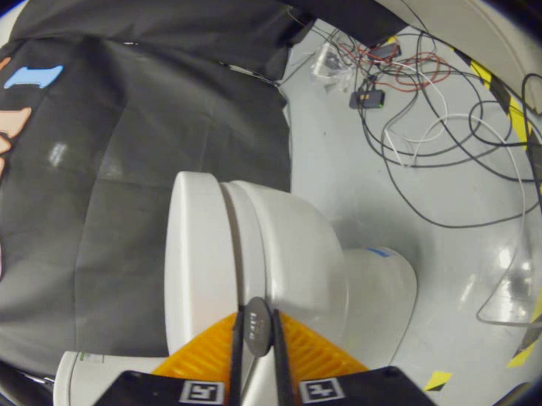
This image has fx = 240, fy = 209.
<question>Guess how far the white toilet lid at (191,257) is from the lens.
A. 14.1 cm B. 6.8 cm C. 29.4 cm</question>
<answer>A</answer>
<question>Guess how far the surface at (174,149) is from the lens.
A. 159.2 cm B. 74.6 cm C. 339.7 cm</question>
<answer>B</answer>
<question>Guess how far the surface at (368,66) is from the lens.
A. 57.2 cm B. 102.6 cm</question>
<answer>A</answer>
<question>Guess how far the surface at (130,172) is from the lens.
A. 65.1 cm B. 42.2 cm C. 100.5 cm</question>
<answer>A</answer>
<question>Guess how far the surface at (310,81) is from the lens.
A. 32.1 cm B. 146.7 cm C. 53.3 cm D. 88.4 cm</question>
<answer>D</answer>
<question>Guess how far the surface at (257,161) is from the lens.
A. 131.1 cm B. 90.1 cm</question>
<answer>B</answer>
